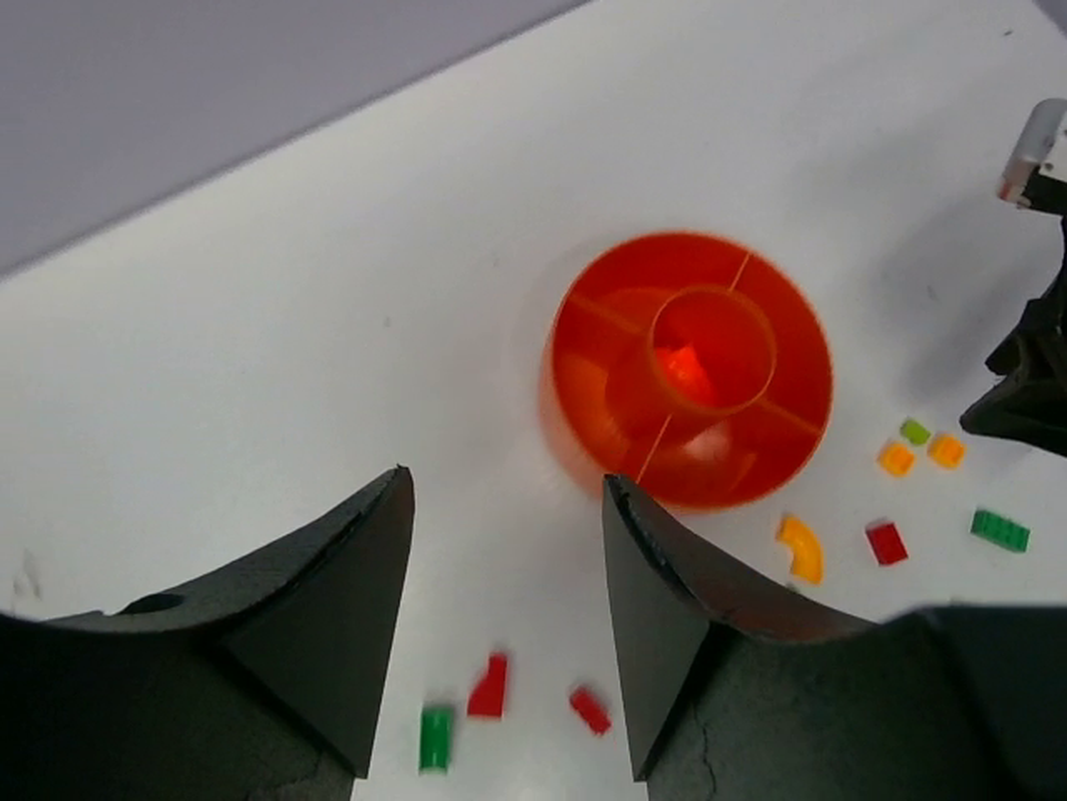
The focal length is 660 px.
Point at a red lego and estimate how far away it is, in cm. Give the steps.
Pixel: (884, 534)
Edges: (876, 521), (894, 562)
Apparent span = sqrt((894 - 876)^2 + (562 - 521)^2) = 45 px
Actual span ≈ 2.7 cm
Depth = focal length * actual span / apparent span = 660 * 2.7 / 45 = 39.6 cm
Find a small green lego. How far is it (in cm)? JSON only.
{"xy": [991, 526], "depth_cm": 41.7}
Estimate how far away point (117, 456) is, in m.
0.38
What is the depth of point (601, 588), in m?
0.39
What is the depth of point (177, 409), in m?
0.39
